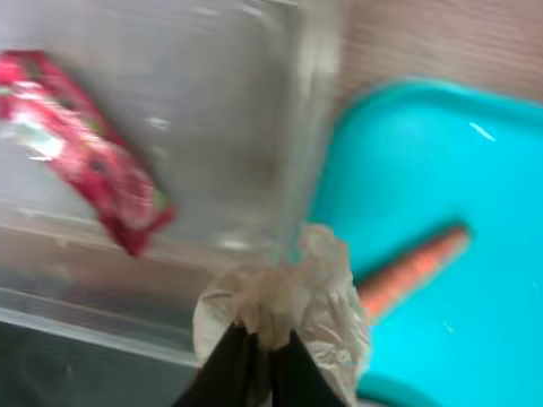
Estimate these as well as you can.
Give me the range from the camera to the tub at (312,124). Report lengths in cm. 22.8
Tell me the depth offset from the wrapper at (80,147) to the point at (41,251). Report lengths in cm. 5.3
Which is closer to the camera if you compare the point at (165,222) and the point at (287,18)? point at (287,18)
does the point at (191,26) exceed 54 centimeters in distance from the camera
Reply YES or NO. NO
Can you tell how far the point at (66,110) is from the camera in cm? 22.9
Please report the distance between the lens and the point at (238,182). Report lengths in cm. 24.5
How far is the point at (371,236) from where the picture was taken in cm? 24.6
